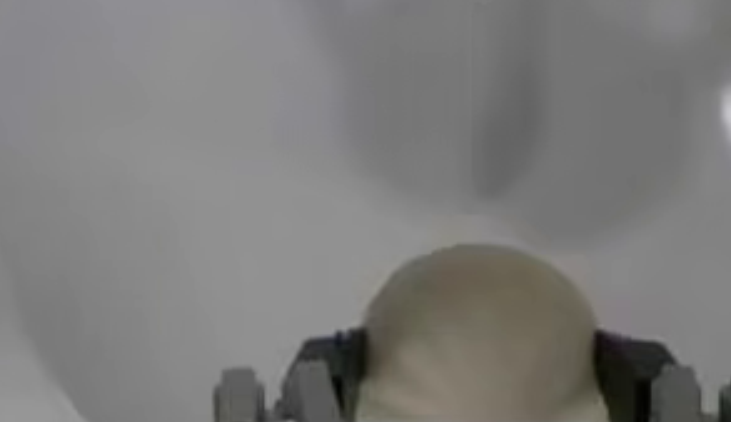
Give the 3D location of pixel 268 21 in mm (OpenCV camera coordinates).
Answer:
(-36, -72, 311)

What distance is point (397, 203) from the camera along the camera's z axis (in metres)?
0.33

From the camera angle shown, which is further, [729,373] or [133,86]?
[729,373]

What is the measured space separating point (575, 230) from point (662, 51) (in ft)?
0.27

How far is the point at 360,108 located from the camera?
0.32m

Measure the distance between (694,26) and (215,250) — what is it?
0.21 m

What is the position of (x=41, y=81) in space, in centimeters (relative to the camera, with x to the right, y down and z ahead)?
(-11.5, -4.7, 30.0)

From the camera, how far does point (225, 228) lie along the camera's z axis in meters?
0.33

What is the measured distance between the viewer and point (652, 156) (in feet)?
1.09

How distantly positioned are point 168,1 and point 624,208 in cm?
19.9

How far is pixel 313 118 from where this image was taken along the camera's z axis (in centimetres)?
32.1

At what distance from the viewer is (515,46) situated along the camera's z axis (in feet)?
1.05

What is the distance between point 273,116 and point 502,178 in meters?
0.10

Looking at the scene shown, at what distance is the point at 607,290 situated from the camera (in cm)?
34.4

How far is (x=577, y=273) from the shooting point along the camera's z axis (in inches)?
13.46

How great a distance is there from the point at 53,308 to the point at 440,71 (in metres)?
0.17

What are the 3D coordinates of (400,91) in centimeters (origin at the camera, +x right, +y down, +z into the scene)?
(1.5, -4.8, 32.1)

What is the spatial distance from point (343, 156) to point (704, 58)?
15.3 cm

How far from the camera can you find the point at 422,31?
316mm
